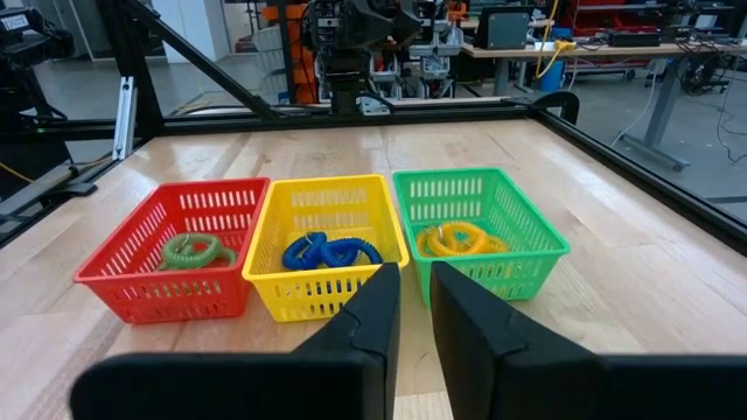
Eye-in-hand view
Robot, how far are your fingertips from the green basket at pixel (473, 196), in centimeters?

29.5cm.

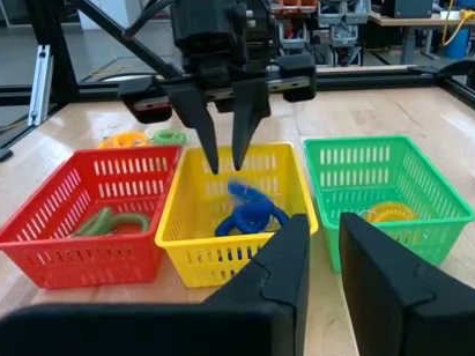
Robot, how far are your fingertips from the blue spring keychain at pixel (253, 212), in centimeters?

21.5cm.

